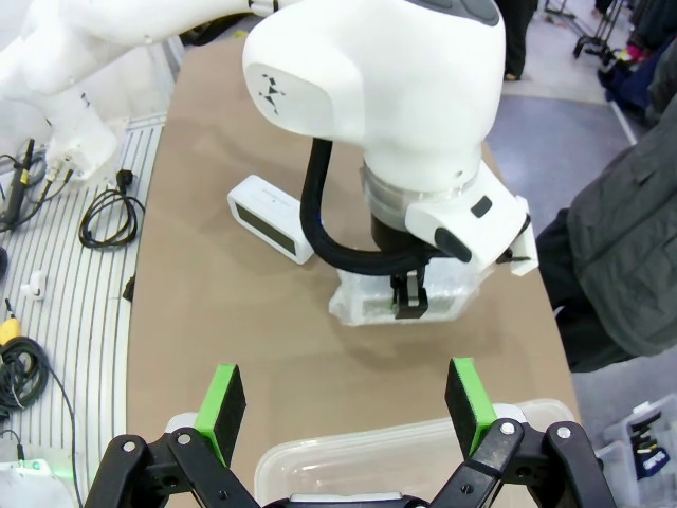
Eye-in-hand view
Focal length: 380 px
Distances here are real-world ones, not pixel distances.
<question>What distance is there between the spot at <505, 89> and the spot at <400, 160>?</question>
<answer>2.375 meters</answer>
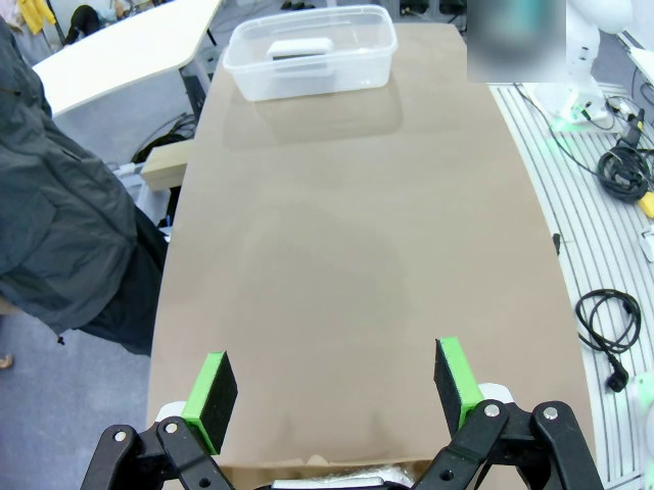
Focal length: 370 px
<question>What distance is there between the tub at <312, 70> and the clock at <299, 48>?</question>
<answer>0.049 meters</answer>
